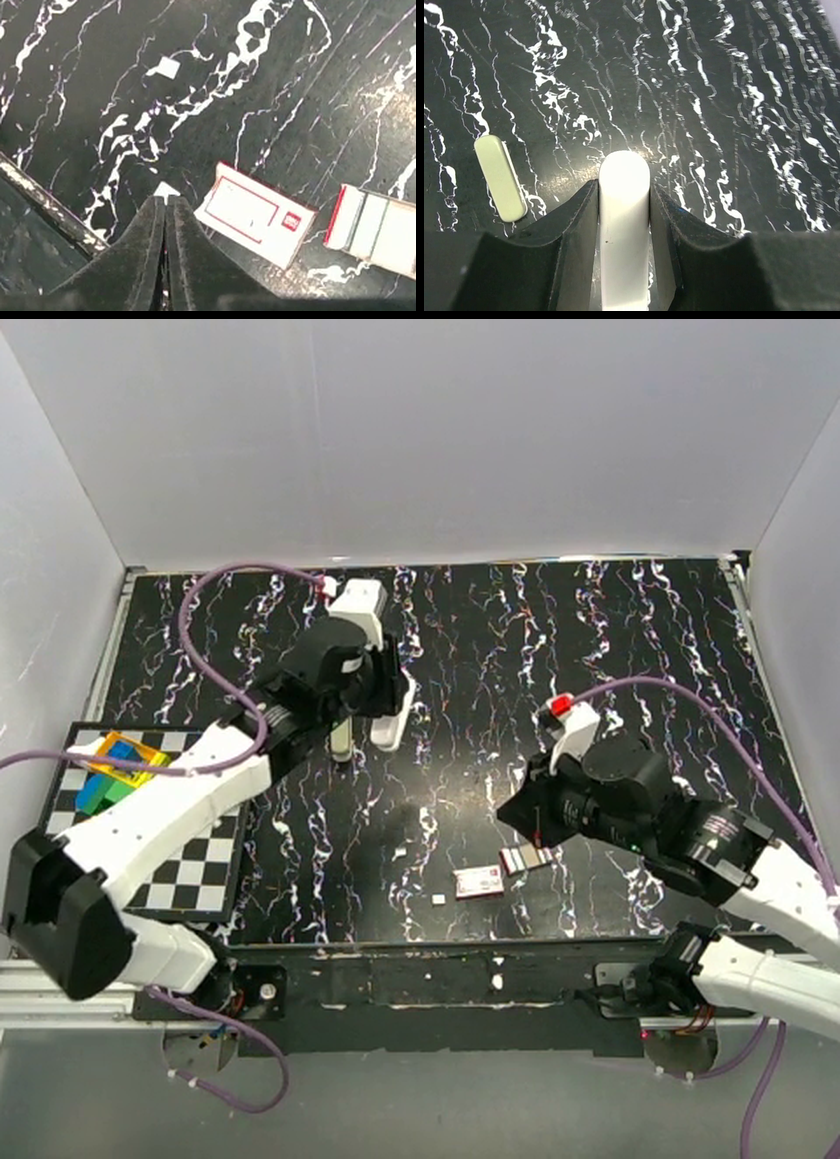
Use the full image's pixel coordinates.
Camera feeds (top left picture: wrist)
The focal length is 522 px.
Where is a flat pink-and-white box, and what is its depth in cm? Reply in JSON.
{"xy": [256, 216], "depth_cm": 32.0}
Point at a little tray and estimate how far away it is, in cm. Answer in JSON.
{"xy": [398, 236], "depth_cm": 29.4}
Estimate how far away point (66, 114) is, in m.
0.40
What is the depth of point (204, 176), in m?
0.35
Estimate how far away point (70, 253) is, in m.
0.39
